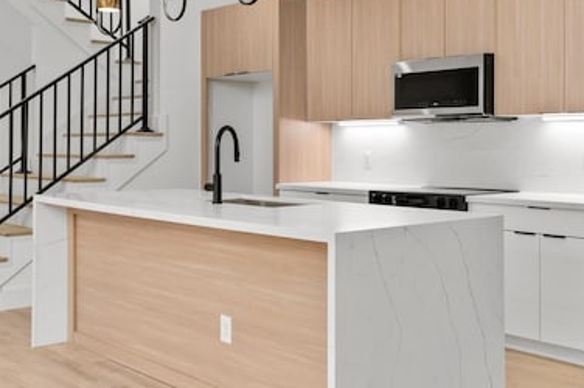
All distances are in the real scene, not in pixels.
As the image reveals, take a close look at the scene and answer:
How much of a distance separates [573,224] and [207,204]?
6.29ft

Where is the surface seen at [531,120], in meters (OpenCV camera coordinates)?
(1.52, -0.47, 4.72)

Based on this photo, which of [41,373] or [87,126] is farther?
[87,126]

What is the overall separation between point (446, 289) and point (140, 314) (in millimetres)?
1694

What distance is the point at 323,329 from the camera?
2810mm

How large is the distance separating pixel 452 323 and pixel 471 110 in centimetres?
201

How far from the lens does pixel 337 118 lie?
18.4ft

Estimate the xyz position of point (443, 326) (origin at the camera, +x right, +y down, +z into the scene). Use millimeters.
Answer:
(573, 502, 2840)

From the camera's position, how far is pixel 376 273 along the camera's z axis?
2.60 metres

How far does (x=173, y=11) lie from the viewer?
5.85 meters

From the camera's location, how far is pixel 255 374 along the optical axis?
10.3 feet

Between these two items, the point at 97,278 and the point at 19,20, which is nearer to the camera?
the point at 97,278

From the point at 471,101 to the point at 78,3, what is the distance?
15.3 feet

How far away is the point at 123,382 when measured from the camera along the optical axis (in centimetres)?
365

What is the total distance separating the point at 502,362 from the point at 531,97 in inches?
72.7

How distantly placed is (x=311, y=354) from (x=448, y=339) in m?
0.52

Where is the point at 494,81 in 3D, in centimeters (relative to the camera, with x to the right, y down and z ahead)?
(124, -69, 454)

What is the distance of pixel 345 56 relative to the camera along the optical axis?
18.0 ft

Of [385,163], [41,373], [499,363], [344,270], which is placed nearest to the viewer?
[344,270]

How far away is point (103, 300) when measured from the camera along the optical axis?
162 inches

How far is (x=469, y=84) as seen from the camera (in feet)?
15.0

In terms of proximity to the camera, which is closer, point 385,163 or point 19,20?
point 385,163

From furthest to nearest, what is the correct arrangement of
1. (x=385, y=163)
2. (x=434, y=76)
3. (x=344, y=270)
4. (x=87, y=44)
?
(x=87, y=44)
(x=385, y=163)
(x=434, y=76)
(x=344, y=270)
